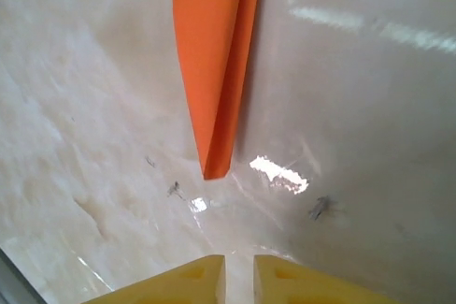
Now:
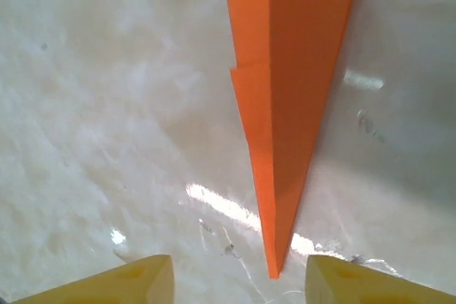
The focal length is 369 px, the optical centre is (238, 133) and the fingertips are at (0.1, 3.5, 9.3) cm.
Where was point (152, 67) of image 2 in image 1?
out of view
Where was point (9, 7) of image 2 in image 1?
out of view
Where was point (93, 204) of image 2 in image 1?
[51, 144]
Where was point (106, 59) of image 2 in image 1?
out of view
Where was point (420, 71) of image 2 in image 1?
out of view
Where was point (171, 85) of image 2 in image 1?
out of view
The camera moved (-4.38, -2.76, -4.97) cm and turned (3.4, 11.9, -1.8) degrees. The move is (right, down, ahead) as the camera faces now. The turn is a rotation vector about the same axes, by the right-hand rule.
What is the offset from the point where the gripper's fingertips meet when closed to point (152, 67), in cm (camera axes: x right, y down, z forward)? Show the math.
Same point in image 1: out of view, so can't triangulate
Estimated depth ≈ 17.4 cm
Right of the camera = (x - centre x) · depth / focal length = (152 - 238) · 17.4 / 369 = -4.1 cm
Down from the camera = (y - centre y) · depth / focal length = (67 - 133) · 17.4 / 369 = -3.1 cm
Offset = (right, down, depth) - fingertips = (-4.1, -3.1, 17.4) - (0.1, 3.5, 9.3) = (-4.2, -6.6, 8.1) cm
Between the fingers? no
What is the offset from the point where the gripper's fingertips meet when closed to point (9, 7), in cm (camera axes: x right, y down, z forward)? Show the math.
Same point in image 1: out of view, so can't triangulate
Estimated depth ≈ 21.2 cm
Right of the camera ≈ -13.3 cm
Down from the camera ≈ -7.3 cm
Offset = (right, down, depth) - fingertips = (-13.3, -7.3, 21.2) - (0.1, 3.5, 9.3) = (-13.4, -10.8, 11.9) cm
Between the fingers? no
